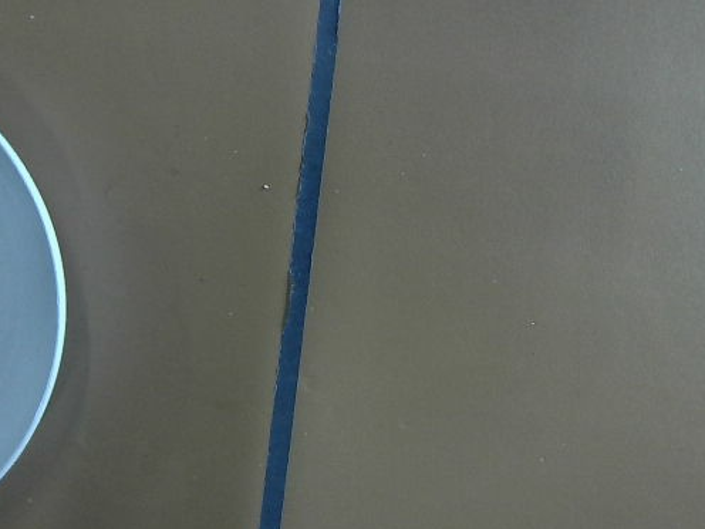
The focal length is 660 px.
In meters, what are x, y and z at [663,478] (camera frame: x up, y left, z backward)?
(-0.098, -0.142, -0.303)

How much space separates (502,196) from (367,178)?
61 mm

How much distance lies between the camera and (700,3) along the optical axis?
28.2cm

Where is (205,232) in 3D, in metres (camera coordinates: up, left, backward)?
(0.015, 0.067, -0.299)

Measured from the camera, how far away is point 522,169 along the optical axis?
292 millimetres

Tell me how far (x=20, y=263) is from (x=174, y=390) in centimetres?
8.8

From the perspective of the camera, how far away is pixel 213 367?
0.304 meters

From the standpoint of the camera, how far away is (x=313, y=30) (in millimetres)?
288

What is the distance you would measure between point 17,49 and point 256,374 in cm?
18.2

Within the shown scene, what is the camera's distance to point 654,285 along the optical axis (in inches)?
11.62

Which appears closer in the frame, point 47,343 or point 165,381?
point 47,343

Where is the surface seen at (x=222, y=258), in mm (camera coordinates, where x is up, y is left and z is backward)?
(3, 59, -300)

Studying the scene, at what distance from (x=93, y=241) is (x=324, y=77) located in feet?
0.423

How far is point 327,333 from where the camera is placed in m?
0.302

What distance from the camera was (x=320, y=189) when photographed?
29.5 centimetres

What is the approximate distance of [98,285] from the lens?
303 mm

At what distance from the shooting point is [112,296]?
30.3 centimetres

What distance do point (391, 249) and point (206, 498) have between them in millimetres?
145

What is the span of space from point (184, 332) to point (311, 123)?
0.367 feet

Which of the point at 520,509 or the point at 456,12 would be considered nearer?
the point at 456,12
